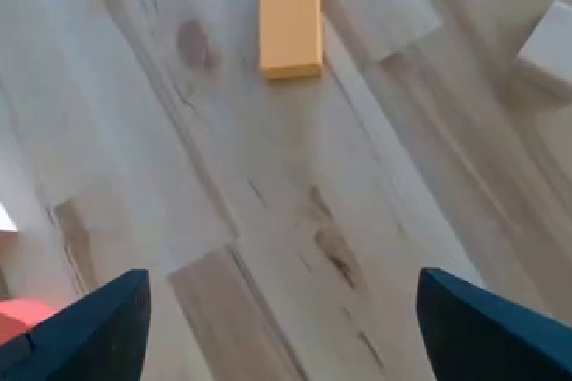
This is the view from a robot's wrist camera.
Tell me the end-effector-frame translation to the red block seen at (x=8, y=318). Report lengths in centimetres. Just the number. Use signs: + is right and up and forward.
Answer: -12.4, -8.2, 11.3
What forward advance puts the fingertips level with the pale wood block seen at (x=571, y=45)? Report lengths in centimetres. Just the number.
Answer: 12.3
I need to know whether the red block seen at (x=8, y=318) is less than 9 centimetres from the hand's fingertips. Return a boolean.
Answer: False
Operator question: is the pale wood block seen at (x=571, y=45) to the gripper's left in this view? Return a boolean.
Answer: False
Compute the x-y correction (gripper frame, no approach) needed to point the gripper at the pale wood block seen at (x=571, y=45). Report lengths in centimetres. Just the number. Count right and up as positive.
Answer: 12.7, 4.4
